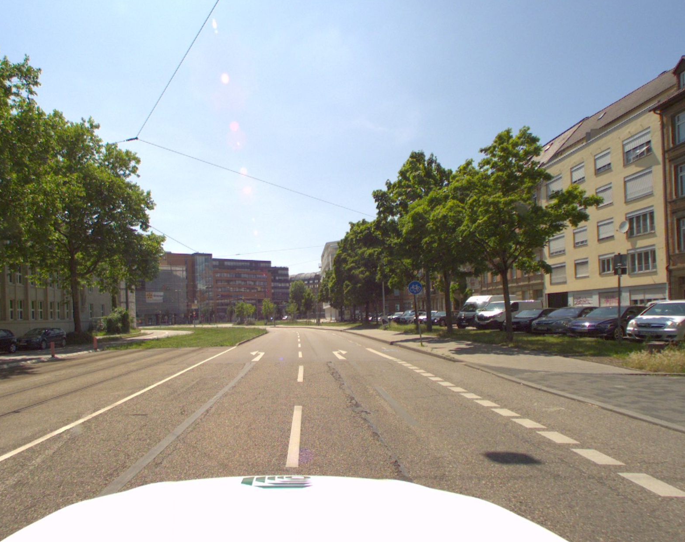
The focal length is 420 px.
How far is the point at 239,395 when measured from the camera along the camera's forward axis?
774 centimetres

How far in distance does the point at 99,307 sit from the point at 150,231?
23.0 m

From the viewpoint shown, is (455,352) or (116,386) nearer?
(116,386)

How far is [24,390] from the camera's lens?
8.37m

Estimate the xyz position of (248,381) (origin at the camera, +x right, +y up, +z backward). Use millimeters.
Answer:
(-2264, -2564, -9605)

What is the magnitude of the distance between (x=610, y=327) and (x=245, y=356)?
47.7ft

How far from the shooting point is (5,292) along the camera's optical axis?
113ft

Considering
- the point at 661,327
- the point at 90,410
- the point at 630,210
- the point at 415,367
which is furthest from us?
the point at 630,210

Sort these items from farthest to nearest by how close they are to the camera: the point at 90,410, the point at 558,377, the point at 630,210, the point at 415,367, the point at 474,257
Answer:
the point at 630,210 > the point at 474,257 > the point at 415,367 > the point at 558,377 > the point at 90,410

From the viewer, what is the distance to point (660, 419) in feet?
21.9

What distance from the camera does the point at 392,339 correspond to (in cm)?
2581

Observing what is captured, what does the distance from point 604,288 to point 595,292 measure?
52.9 inches

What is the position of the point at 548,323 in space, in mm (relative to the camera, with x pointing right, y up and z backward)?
(9590, -2587, -22300)

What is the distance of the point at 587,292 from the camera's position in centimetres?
4132

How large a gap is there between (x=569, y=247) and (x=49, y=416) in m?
45.3

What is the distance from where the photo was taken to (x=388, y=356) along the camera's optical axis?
15933 millimetres

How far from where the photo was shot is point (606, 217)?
39137 millimetres

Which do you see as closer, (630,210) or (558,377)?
(558,377)

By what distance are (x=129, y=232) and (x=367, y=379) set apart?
29654 millimetres

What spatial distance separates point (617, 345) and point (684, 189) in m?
23.0

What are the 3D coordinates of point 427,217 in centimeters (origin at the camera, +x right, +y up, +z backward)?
(333, 212, -1906)

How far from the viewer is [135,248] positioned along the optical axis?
3252 centimetres

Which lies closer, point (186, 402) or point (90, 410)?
point (90, 410)
